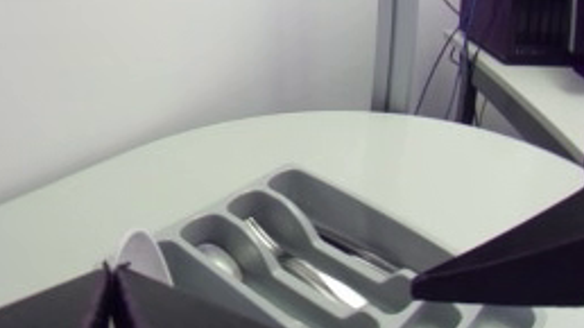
What is the distance between the camera and the organizer at (313, 261) (millimeters)? A rough figure will do. Leave out the unit. 546
Camera-to-spot at pixel (354, 236) range (millimeters)? A rough figure will do. Leave out the unit. 590
What depth would a depth sensor at the camera report for the spot at pixel (186, 252) (millimeters)? A rough figure will do. Leave out the unit. 477
Is the spot at pixel (48, 57) at less than 400 mm from the camera? Write 1 for yes and 0 for no. 0
What's the camera's distance to the spot at pixel (64, 145) (millimeters)? A rough figure will do. Leave out the unit. 681
Ranking the spot at pixel (184, 238) and the spot at pixel (363, 150) by distance from the camera, which comes out farther? spot at pixel (363, 150)
